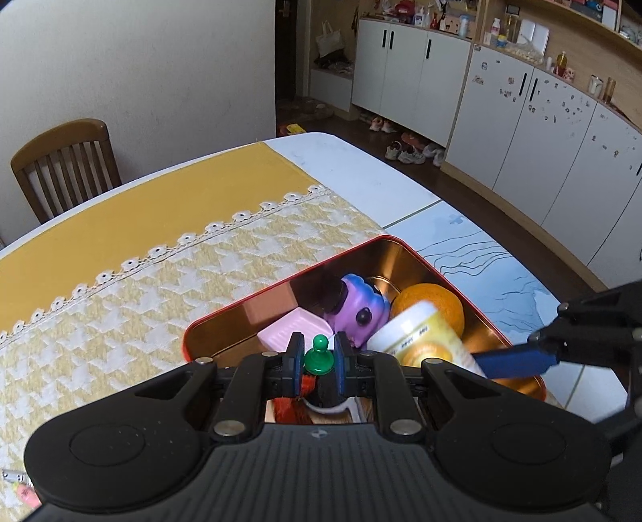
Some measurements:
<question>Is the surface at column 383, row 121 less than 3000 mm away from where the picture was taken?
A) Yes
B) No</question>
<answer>A</answer>
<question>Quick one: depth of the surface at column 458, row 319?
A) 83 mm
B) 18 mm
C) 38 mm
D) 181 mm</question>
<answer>D</answer>
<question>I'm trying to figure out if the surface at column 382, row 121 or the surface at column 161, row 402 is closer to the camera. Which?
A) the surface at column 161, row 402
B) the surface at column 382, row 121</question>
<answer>A</answer>
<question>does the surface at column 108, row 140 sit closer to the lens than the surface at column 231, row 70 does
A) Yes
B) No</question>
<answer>A</answer>
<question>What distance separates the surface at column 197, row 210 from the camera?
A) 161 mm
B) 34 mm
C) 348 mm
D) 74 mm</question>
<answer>C</answer>
